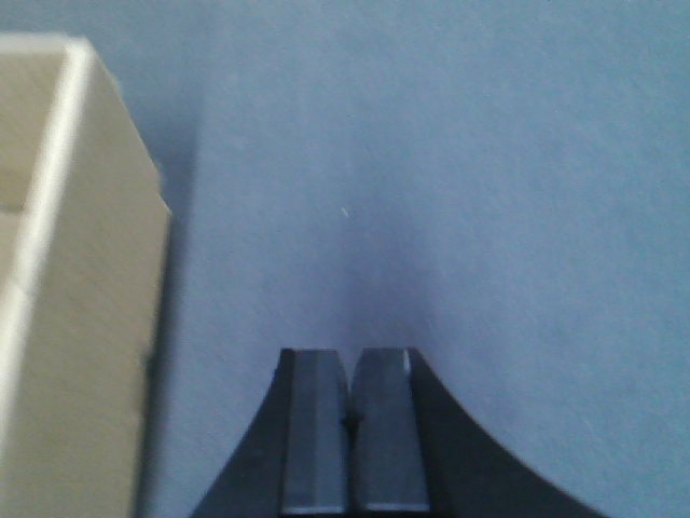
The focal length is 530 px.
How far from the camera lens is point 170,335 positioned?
38.5 cm

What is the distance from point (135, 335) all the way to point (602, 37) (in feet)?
1.636

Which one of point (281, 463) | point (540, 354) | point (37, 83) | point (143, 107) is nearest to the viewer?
point (281, 463)

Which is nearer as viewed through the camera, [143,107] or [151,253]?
[151,253]

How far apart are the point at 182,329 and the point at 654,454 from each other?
0.331 metres

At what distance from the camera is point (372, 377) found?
3.88 inches

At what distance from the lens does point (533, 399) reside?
1.198ft

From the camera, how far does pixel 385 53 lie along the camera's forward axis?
0.511 m

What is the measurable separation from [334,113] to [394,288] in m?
0.174

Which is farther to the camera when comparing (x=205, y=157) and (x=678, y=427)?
(x=205, y=157)

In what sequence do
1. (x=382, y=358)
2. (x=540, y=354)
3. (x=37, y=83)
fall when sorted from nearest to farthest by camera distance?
(x=382, y=358), (x=37, y=83), (x=540, y=354)

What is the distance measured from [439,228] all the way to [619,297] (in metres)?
0.141

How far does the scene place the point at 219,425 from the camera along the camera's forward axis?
35.7 centimetres

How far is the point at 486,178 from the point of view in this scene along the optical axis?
0.447 metres

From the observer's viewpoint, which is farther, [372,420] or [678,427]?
[678,427]

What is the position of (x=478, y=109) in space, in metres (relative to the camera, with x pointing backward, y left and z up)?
(-0.482, -0.121, 0.118)

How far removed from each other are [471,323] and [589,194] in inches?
6.04

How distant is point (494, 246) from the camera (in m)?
0.418

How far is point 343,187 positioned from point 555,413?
23.1 centimetres

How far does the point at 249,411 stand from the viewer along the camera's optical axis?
360 mm

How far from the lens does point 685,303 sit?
39.8 cm

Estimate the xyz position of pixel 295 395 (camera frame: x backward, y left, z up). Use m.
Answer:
(-0.094, 0.008, -0.027)

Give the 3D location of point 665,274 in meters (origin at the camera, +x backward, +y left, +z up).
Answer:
(-0.408, -0.245, -0.026)
